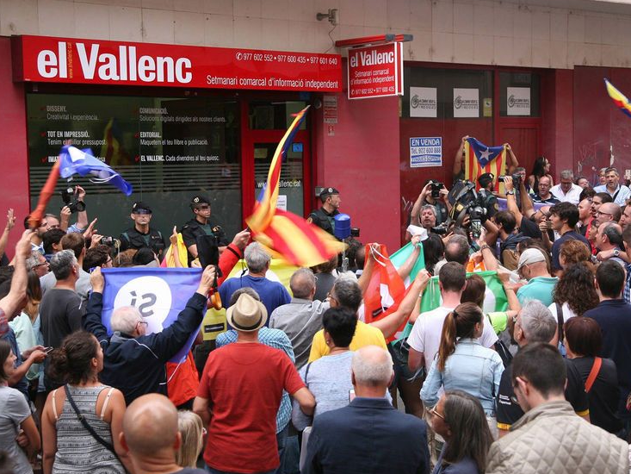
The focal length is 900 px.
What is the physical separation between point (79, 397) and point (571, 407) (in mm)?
2653

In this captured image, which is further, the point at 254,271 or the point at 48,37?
the point at 48,37

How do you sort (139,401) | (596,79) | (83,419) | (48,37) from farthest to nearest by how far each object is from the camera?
(596,79) > (48,37) > (83,419) > (139,401)

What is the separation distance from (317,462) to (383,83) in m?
9.79

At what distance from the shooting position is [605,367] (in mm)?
5597

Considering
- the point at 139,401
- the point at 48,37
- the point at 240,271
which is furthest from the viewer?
the point at 48,37

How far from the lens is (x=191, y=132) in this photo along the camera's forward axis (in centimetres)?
1326

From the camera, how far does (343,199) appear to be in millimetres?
14589

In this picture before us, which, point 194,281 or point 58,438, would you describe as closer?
point 58,438

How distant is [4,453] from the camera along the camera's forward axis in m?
3.52

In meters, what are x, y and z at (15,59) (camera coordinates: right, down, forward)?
(-3.72, -2.20, 11.18)

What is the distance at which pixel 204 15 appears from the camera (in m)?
13.0

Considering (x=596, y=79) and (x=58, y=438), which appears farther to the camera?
(x=596, y=79)

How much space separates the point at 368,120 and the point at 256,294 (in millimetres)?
8939

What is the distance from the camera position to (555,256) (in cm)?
898

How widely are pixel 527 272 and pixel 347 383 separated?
107 inches

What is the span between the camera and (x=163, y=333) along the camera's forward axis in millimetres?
5723

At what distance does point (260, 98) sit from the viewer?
1388cm

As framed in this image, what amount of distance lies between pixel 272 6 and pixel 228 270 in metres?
7.36

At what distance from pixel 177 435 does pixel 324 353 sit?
7.20ft

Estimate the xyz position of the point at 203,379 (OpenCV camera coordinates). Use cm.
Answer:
(-67, 85, 537)

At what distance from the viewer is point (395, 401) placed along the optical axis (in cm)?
822

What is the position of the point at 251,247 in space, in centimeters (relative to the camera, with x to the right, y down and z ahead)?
(-52, 9, 735)
